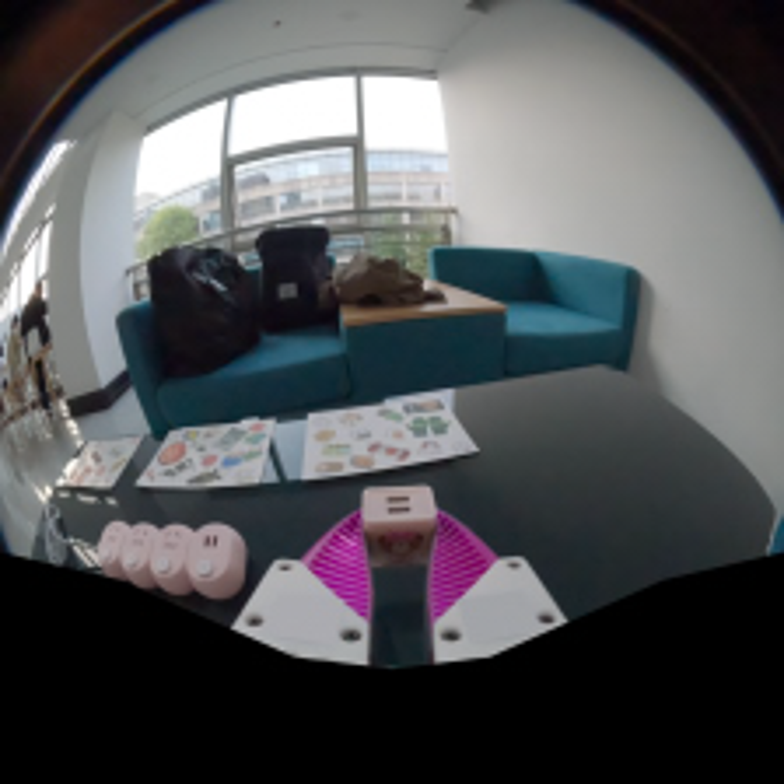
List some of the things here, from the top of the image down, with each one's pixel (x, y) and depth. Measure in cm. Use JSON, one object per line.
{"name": "black bag", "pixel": [295, 267], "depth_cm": 108.1}
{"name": "brown cloth bag", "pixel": [365, 278], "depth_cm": 84.2}
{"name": "black bag", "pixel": [201, 299], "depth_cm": 69.2}
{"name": "teal sofa", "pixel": [565, 313], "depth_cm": 116.1}
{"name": "teal sofa", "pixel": [295, 372], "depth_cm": 77.8}
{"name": "sticker sheet", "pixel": [442, 400], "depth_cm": 46.1}
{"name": "sticker sheet", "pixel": [421, 428], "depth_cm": 39.6}
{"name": "sticker sheet", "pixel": [232, 453], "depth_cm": 36.8}

